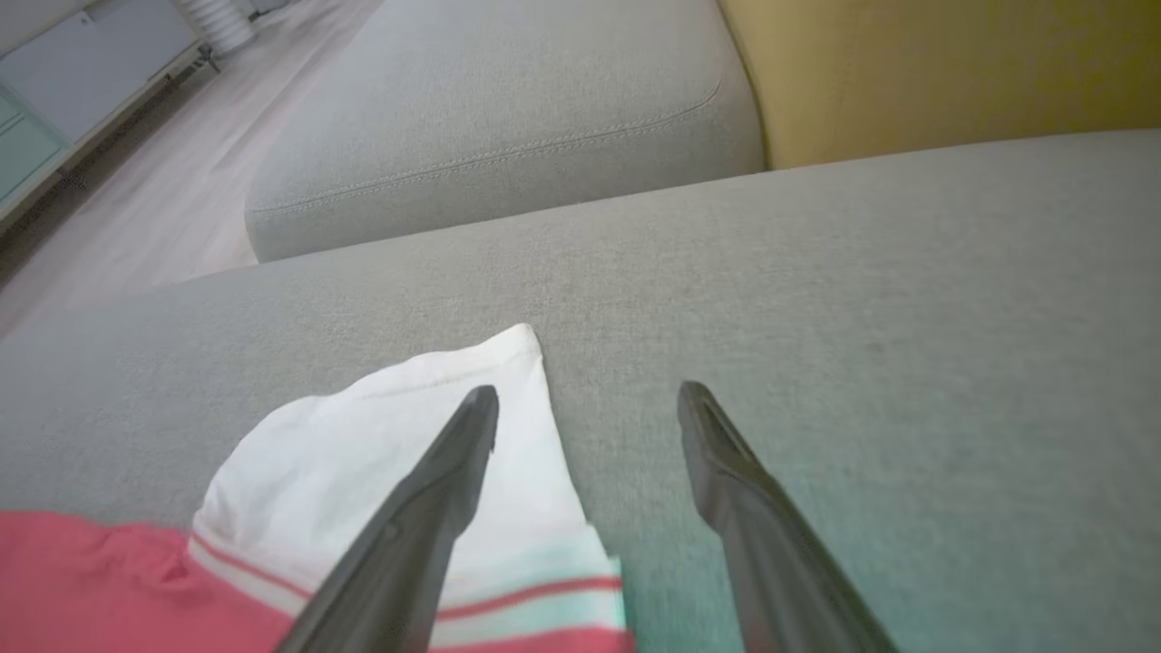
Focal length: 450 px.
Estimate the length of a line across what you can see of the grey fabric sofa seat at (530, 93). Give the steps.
True span ≈ 49.9 cm
Edge pixels: (280, 139), (736, 56)
Span in pixels = √((736 - 280)² + (139 - 56)²) = 463 px
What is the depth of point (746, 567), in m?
0.070
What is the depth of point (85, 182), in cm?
187.2
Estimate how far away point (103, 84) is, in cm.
177.9
